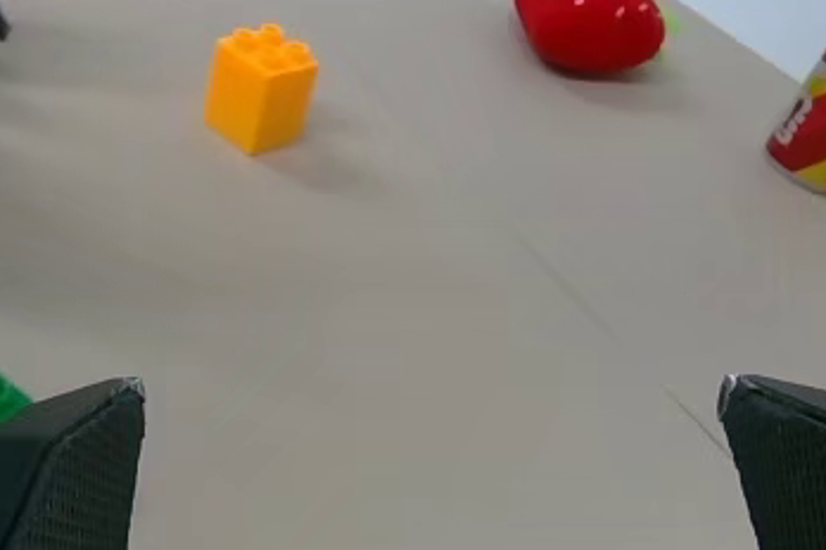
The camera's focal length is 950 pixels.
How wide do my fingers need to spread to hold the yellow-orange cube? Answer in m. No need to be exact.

Approx. 0.04 meters.

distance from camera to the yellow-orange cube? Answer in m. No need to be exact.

Approx. 0.36 meters.

